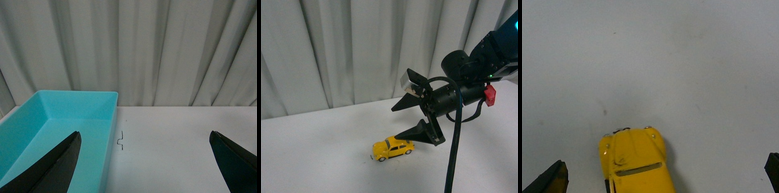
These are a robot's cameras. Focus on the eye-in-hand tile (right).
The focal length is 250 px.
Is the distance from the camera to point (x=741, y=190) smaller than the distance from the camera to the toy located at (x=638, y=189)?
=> No.
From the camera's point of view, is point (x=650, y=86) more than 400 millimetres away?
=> No.
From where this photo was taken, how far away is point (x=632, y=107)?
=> 22.3 centimetres.
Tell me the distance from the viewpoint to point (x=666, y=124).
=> 21.8 centimetres.
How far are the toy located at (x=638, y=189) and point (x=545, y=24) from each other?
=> 21.0 centimetres.
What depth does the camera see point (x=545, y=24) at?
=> 26.7 centimetres.
